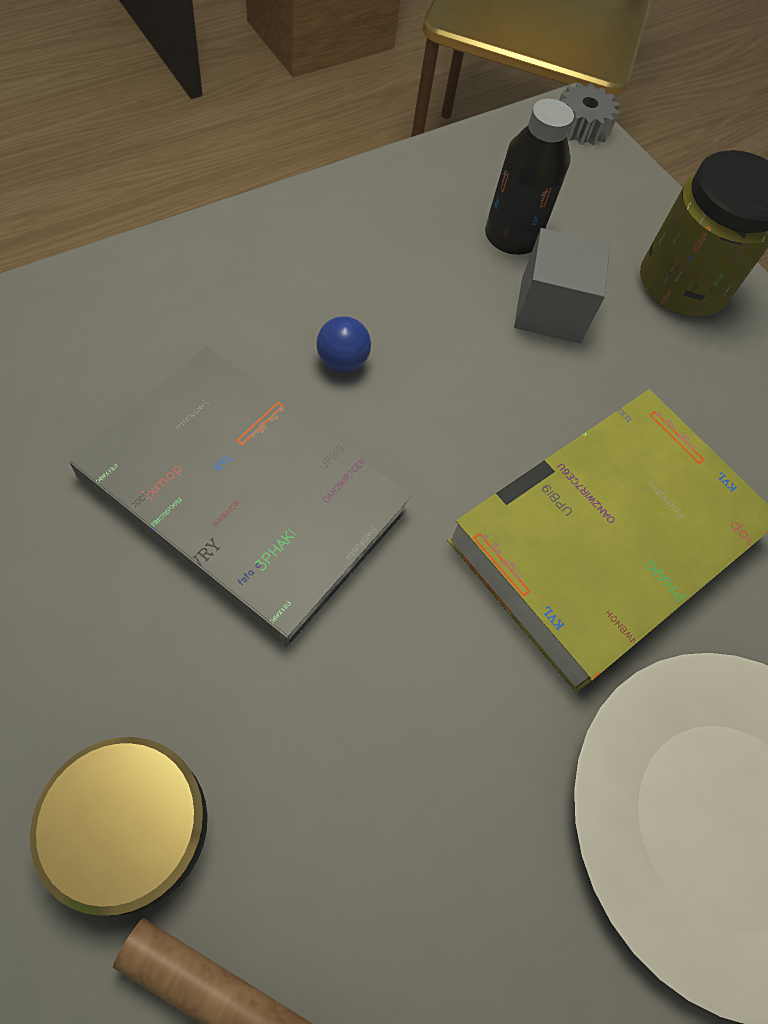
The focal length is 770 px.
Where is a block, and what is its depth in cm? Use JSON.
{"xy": [562, 286], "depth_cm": 56.4}
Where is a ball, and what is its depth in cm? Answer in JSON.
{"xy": [343, 344], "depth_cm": 54.2}
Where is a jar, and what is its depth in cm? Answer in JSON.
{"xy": [710, 235], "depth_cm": 56.4}
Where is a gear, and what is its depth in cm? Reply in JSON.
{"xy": [590, 113], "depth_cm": 70.5}
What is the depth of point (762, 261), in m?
2.037
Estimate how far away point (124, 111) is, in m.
2.026
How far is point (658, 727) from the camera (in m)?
0.472
